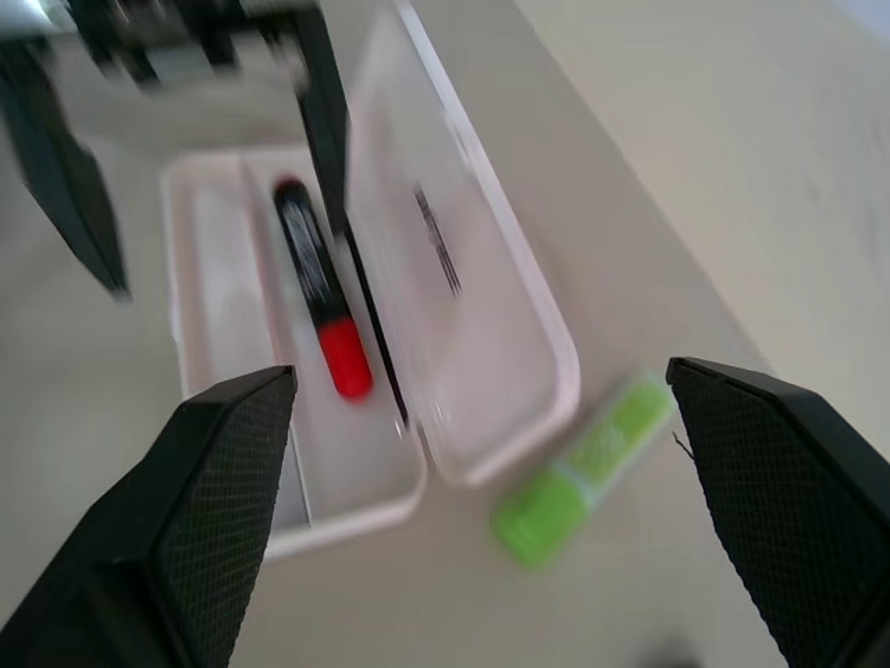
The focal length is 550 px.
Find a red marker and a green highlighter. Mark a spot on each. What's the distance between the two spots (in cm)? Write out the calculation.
Red marker: pixel (328, 309), depth ≈ 24.6 cm
Green highlighter: pixel (538, 518), depth ≈ 21.3 cm
Difference across the image ≈ 12.1 cm
Depth difference = 24.6 - 21.3 = 3.3 cm
Distance = √(difference across the image² + depth difference²) = √(12.1² + 3.3²) = 12.5 cm
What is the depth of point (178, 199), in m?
0.273
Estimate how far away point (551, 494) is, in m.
0.219
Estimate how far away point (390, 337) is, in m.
0.261
